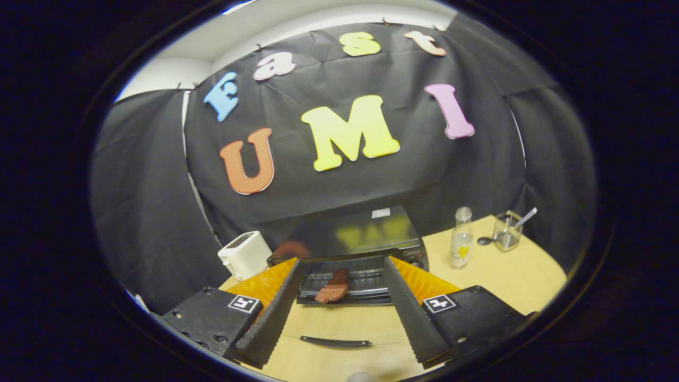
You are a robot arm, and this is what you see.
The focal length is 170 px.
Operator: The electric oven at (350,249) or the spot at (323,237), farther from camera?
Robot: the spot at (323,237)
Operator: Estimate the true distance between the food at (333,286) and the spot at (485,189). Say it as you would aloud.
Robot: seventy-eight centimetres
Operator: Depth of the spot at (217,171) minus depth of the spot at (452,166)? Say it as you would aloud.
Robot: twelve centimetres
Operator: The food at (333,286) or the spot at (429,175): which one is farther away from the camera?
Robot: the spot at (429,175)
